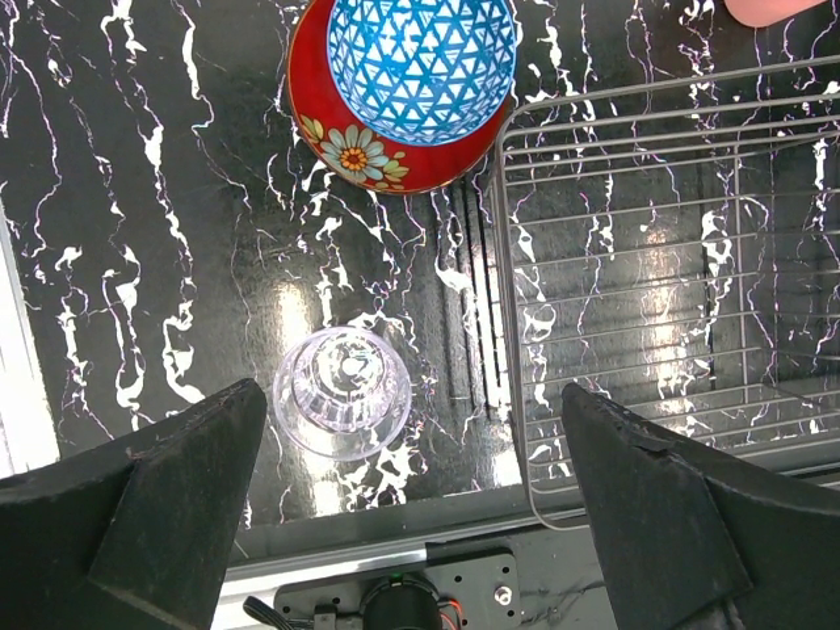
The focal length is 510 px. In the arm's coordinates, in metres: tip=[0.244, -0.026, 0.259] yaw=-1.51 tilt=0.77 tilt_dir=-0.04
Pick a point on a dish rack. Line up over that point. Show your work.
Dish rack: pixel (666, 229)
Going straight down, the gripper lands at: (386, 311)
Gap right in the picture ≈ 0.224 m
Gap up in the picture ≈ 0.070 m
Picture right, in the arm's axes = (cos(yaw), sin(yaw)) = (cos(-1.51), sin(-1.51)) = (0.061, -0.998)
Picture up, in the arm's axes = (-sin(yaw), cos(yaw)) = (0.998, 0.061)
Move = gap right × picture right + gap up × picture up = 0.224 × (0.061, -0.998) + 0.070 × (0.998, 0.061) = (0.084, -0.219) m
New position = tip + move = (0.244, -0.026) + (0.084, -0.219) = (0.328, -0.245) m
Length of the move = √(0.084² + (-0.219)²) = 0.235 m
Lined up to begin with (within 0.02 m)? 0.235 ≥ 0.02, so no
